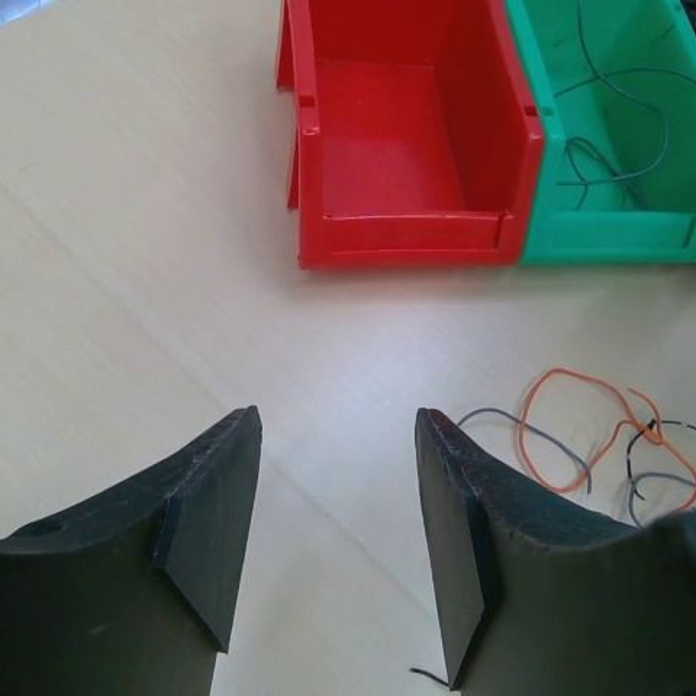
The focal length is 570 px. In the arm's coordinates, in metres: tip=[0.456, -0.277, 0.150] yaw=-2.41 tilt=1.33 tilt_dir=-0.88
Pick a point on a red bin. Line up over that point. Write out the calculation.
Red bin: pixel (418, 148)
Where the gripper would land: (300, 506)
Error right in the picture ≈ 0.065 m
Error up in the picture ≈ 0.220 m
Picture right, in the arm's axes = (cos(yaw), sin(yaw)) = (cos(-2.41), sin(-2.41)) = (-0.744, -0.668)
Picture up, in the arm's axes = (-sin(yaw), cos(yaw)) = (0.668, -0.744)
Move = error right × picture right + error up × picture up = 0.065 × (-0.744, -0.668) + 0.220 × (0.668, -0.744) = (0.099, -0.207) m
Target = tip + move = (0.456, -0.277) + (0.099, -0.207) = (0.555, -0.484) m
Distance to move = √(0.099² + (-0.207)²) = 0.229 m
Lined up before moving (within 0.02 m)? 0.229 ≥ 0.02, so no
